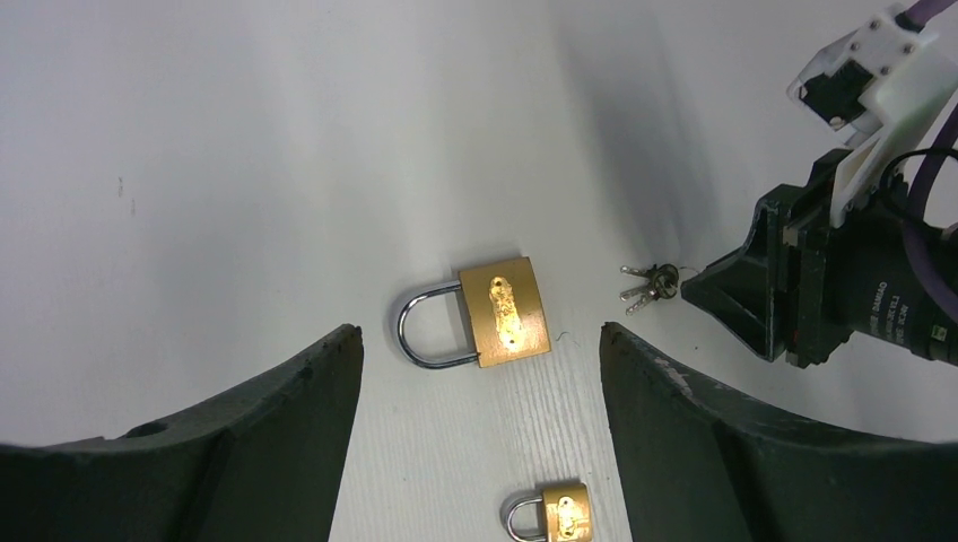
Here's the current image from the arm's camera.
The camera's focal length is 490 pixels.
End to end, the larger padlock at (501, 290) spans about 10.0 cm.
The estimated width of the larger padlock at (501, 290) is 6.0 cm.
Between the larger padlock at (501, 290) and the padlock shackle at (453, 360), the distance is 5.7 cm.
